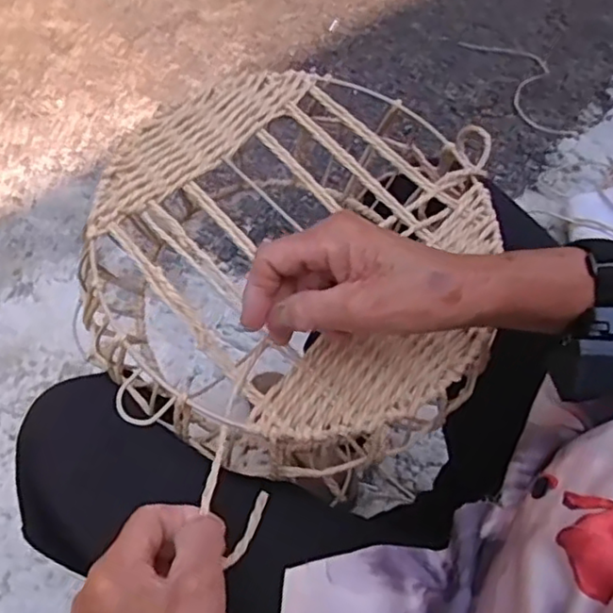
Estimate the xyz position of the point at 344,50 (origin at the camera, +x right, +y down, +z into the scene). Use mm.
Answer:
(94, -632, 1569)

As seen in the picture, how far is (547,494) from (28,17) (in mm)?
1811

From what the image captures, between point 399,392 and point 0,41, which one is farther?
point 0,41

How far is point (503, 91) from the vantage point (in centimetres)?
144.9

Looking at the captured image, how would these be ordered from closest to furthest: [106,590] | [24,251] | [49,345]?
[106,590] < [49,345] < [24,251]

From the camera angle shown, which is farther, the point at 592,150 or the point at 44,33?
the point at 44,33

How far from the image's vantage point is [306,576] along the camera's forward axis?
1.173ft

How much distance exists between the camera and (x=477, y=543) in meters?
0.363

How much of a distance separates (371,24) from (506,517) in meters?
1.512

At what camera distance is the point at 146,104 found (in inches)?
56.30

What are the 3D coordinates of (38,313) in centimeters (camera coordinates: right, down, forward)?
(-45.8, 1.2, 108.5)

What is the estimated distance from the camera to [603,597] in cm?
26.7

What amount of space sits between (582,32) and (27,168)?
1385mm

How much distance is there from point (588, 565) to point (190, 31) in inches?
62.82

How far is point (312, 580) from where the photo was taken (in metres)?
0.356

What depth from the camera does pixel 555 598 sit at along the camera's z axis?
0.933 feet

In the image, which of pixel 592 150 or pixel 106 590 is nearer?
pixel 106 590

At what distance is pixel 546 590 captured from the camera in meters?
0.288

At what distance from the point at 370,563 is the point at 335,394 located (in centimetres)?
10.0

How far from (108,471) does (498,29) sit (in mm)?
1593

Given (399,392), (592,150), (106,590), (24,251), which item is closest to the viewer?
(106,590)

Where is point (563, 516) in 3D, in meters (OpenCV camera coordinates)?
(0.122, 0.100, 0.302)

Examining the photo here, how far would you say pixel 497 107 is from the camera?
4.647 ft
